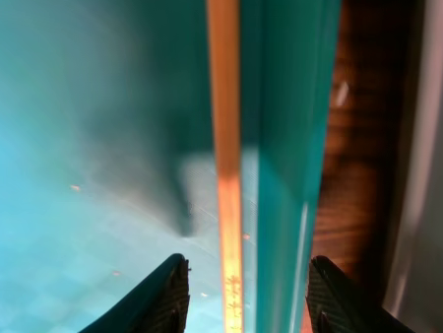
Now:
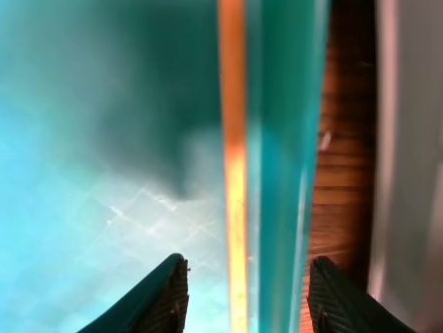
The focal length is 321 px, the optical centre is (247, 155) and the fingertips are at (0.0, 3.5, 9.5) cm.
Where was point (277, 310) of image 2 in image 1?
[276, 312]
